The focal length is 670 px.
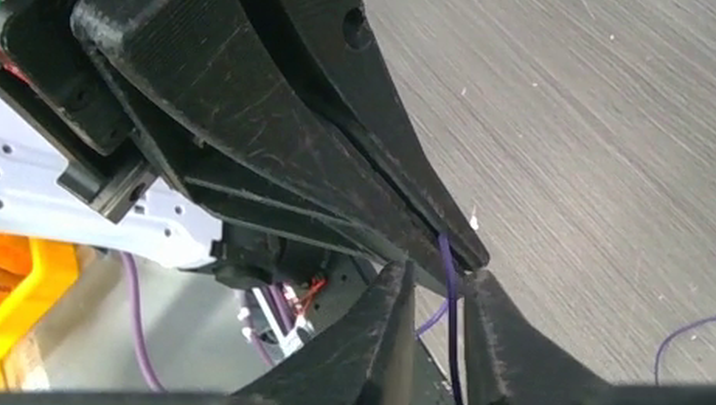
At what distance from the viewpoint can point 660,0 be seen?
1.622 feet

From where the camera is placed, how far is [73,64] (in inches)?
4.59

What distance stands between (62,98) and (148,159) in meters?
0.062

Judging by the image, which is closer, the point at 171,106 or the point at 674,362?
the point at 171,106

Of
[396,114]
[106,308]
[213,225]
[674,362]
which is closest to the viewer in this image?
[396,114]

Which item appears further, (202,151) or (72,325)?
(72,325)

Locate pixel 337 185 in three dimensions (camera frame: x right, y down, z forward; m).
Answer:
(-0.004, -0.004, 0.150)

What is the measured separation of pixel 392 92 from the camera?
0.153 meters

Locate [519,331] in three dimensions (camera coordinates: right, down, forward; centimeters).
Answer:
(2.5, 1.9, 9.9)

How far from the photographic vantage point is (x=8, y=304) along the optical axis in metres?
0.876

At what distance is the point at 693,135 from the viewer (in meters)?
0.459

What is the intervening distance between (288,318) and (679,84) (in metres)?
0.415

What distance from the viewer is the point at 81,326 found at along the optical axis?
891 millimetres

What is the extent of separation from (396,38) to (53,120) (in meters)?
0.547

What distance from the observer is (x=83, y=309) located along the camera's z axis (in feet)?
2.935

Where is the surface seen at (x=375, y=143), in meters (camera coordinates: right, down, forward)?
(0.004, -0.013, 0.153)

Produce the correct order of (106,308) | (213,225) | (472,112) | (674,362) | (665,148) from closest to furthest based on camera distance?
(674,362) → (665,148) → (213,225) → (472,112) → (106,308)

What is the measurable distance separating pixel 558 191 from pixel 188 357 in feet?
1.462

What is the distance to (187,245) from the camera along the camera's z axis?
0.511 metres

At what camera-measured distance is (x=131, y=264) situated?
84.6 cm

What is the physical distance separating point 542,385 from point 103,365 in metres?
0.850

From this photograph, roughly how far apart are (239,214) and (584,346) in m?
0.365
